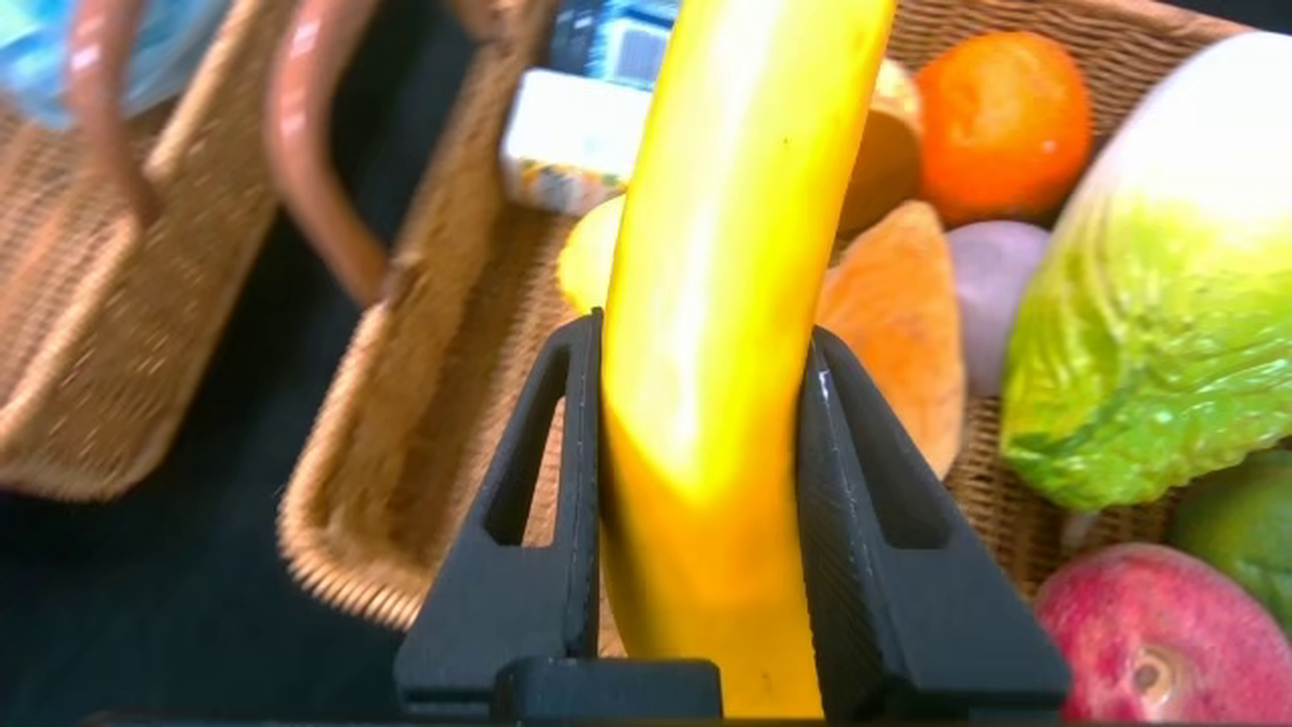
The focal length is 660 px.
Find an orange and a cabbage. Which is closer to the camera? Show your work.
Orange: pixel (1004, 122), depth ≈ 23.4 cm
Cabbage: pixel (1151, 346), depth ≈ 17.6 cm
Depths: 17.6 < 23.4
Closer to the camera: cabbage
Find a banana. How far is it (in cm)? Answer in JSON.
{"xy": [737, 263], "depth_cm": 9.9}
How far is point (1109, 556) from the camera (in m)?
0.21
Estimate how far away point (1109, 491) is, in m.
0.19
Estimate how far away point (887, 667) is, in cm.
6.9
